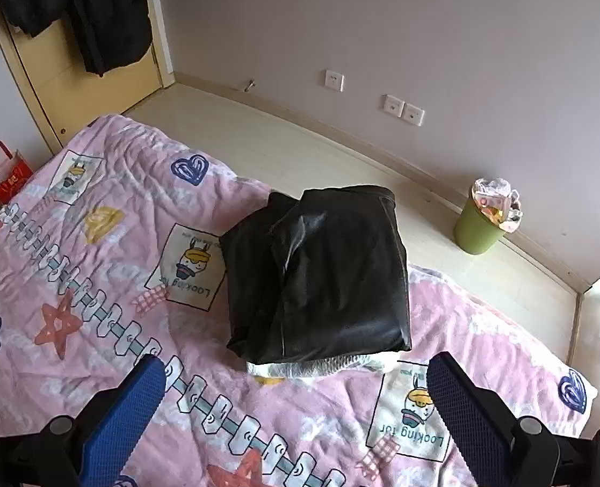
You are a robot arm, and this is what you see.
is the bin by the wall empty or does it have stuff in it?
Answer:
it looks full, with a crumpled liner or rubbish poking out of the top.
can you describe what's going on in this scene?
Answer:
a gripper is reaching over a bed with a pink patterned cover, where a dark, leather-like item sits on top of something white. beyond the bed there's a pale floor, a plain wall with sockets and a small bin. dark clothes hang by a yellowish door in the corner.
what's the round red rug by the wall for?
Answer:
there's no rug there, just bare pale floor
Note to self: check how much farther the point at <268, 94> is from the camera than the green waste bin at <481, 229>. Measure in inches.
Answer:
20.4 inches
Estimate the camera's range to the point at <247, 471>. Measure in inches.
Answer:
19.3 inches
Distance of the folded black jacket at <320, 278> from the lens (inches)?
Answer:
22.3 inches
